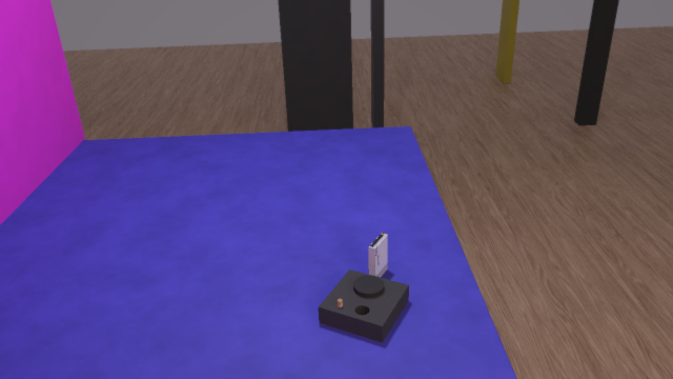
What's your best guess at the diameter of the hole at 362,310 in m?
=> 0.018
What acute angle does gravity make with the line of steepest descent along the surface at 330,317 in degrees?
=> 1
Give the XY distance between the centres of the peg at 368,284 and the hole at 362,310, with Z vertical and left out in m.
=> 0.044
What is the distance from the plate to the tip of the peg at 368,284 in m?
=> 0.007
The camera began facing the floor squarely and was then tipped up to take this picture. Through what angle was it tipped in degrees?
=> 63
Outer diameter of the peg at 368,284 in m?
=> 0.040
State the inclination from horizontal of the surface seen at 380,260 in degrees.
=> 90
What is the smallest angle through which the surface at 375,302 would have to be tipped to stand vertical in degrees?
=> 88
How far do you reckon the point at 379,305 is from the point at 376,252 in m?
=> 0.086
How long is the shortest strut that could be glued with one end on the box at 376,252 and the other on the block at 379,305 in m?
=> 0.014
